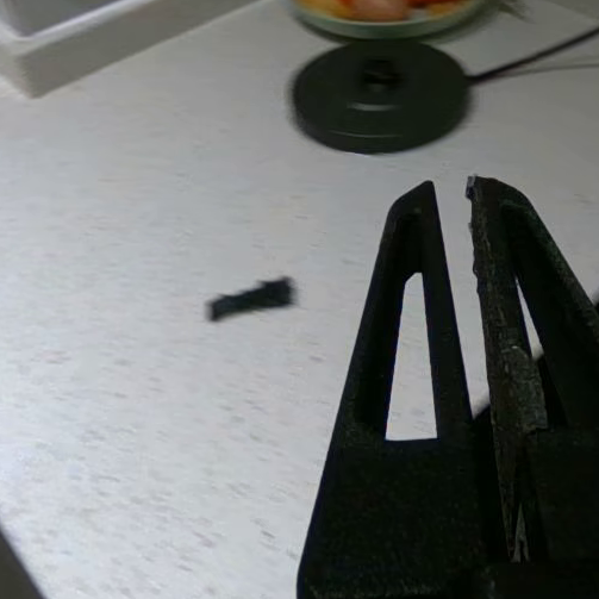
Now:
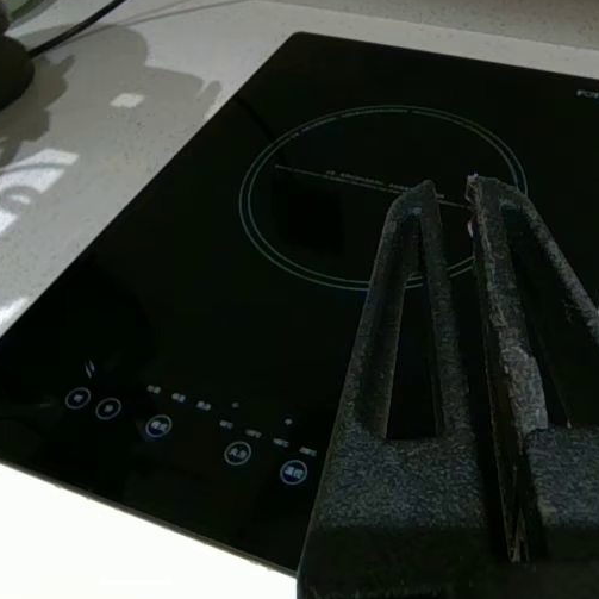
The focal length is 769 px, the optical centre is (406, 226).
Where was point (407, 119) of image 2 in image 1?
out of view
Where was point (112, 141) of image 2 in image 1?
[554, 216]
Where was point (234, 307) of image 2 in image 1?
out of view
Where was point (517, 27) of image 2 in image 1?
out of view
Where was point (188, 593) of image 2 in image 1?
out of view
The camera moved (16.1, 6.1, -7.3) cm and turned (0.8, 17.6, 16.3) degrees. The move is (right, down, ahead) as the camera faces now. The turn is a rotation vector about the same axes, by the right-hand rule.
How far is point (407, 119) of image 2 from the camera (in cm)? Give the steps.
Match in image 1: out of view, so can't triangulate
Estimated depth ≈ 57.7 cm
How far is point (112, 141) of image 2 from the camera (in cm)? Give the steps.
Match in image 1: (554, 216)
Lens distortion: small
With the camera's turn undone = (554, 216) rotated by (-0.8, -17.6, -16.3) degrees = (312, 219)
Disparity in x = 312 - 112 = 200 px
Pixels from centre = 312 - 406 = -94 px
Depth = (focal length × move right - pixels from centre × move ahead) / disparity = (769 × 16.1 - (-94) × (-7.3)) / 200 = (12380.9 - 686.2) / 200 = 11694.7 / 200 = 58.5 cm
